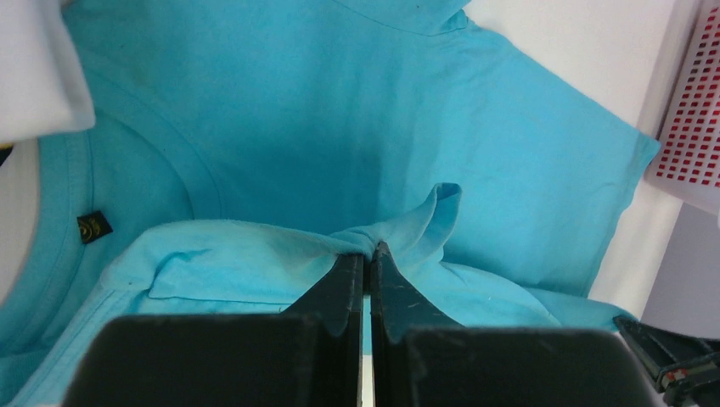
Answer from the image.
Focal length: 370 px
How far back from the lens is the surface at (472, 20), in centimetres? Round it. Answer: 30 cm.
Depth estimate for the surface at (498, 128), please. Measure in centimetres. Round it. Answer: 35 cm.
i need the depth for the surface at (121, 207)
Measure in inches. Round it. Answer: 8 in.
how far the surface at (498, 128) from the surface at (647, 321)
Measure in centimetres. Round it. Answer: 61 cm.
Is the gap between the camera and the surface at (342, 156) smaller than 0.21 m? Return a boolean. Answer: False
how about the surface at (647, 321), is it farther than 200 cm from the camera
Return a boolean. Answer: False
